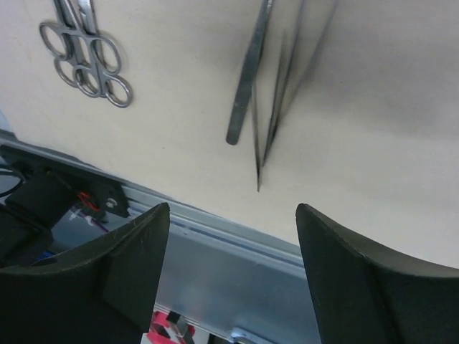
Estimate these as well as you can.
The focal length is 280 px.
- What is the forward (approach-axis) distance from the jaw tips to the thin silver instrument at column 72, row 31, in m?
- Approximately 0.127 metres.
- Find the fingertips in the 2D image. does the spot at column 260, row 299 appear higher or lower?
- In the 2D image, the spot at column 260, row 299 appears lower than the fingertips.
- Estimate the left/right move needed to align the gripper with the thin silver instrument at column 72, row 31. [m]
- 0.116 metres left, roughly.
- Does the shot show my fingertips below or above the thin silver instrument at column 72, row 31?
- The fingertips appear below the thin silver instrument at column 72, row 31 in the shot.
